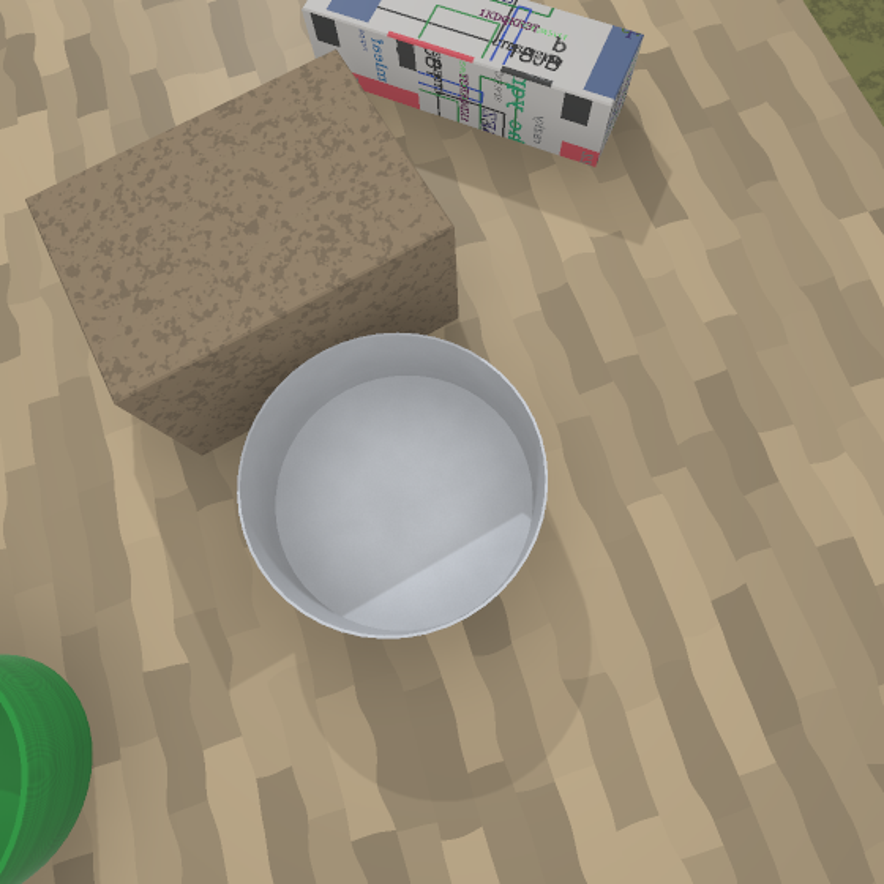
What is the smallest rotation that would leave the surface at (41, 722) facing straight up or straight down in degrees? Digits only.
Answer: 87
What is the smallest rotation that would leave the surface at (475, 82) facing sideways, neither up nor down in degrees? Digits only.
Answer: 0
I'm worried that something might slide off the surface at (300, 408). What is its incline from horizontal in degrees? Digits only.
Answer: 89
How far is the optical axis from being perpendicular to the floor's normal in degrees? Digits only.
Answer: 74
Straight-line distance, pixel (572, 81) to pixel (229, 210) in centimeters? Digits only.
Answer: 17.5
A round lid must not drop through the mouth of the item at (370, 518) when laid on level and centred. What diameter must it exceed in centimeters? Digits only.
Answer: 12.2
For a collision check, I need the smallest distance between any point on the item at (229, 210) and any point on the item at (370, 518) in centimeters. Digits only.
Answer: 0.4
